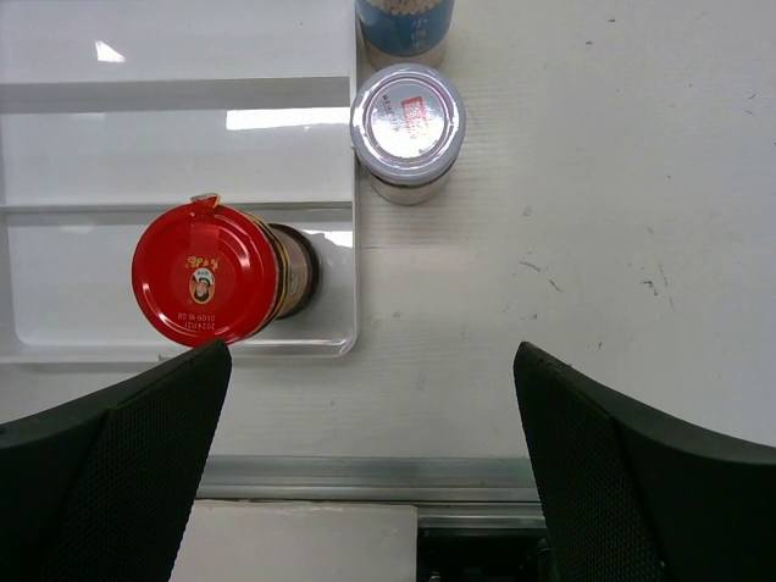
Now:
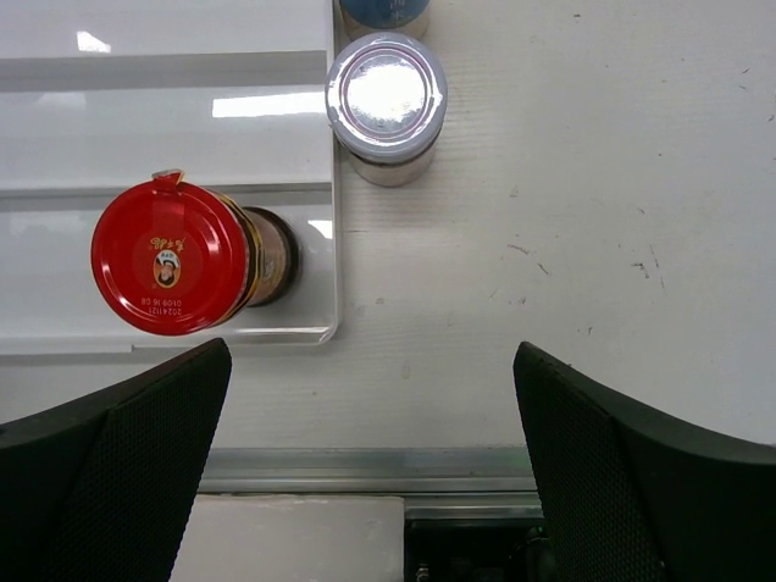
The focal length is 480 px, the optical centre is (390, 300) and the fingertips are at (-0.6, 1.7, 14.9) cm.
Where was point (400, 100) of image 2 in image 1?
[421, 127]
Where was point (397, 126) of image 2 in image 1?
[418, 151]
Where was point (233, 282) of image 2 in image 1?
[264, 298]
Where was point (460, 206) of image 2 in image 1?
[474, 224]
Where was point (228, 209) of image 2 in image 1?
[260, 229]
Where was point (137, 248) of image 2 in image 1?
[174, 266]
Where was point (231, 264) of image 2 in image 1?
[262, 281]
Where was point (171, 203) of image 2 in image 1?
[207, 224]
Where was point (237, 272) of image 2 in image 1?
[268, 289]
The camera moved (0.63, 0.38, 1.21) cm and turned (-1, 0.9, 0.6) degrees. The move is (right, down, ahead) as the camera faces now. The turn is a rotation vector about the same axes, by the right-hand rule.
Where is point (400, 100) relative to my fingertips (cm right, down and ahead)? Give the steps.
In image 1: (421, 127)
Lens distortion: small
With the camera's turn undone = (421, 127) rotated by (1, -0.9, -0.6) degrees = (412, 117)
Disparity in y = 117 - 100 = 17 px
Pixels from centre = 117 - 300 = -183 px
Depth = (focal length * move down - pixels from centre * move ahead) / disparity = (480 * 0.38 - (-183) * 1.21) / 17 = (182.4 - (-221.43)) / 17 = 403.83 / 17 = 23.8 cm
Right of the camera = (x - centre x) * depth / focal length = (400 - 390) * 23.8 / 480 = 0.5 cm
Down from the camera = (y - centre y) * depth / focal length = (100 - 300) * 23.8 / 480 = -9.9 cm
Offset = (right, down, depth) - fingertips = (0.5, -9.9, 23.8) - (-0.6, 1.7, 14.9) = (1.1, -11.6, 8.9) cm
Between the fingers? no
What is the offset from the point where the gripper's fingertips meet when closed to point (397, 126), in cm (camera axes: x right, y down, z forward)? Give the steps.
In image 1: (418, 151)
Lens distortion: small
With the camera's turn undone = (418, 151) rotated by (1, -0.9, -0.6) degrees = (409, 142)
Disparity in y = 142 - 126 = 16 px
Pixels from centre = 142 - 300 = -158 px
Depth = (focal length * move down - pixels from centre * move ahead) / disparity = (480 * 0.38 - (-158) * 1.21) / 16 = (182.4 - (-191.18)) / 16 = 373.58 / 16 = 23.3 cm
Right of the camera = (x - centre x) * depth / focal length = (397 - 390) * 23.3 / 480 = 0.3 cm
Down from the camera = (y - centre y) * depth / focal length = (126 - 300) * 23.3 / 480 = -8.4 cm
Offset = (right, down, depth) - fingertips = (0.3, -8.4, 23.3) - (-0.6, 1.7, 14.9) = (0.9, -10.1, 8.4) cm
Between the fingers? no
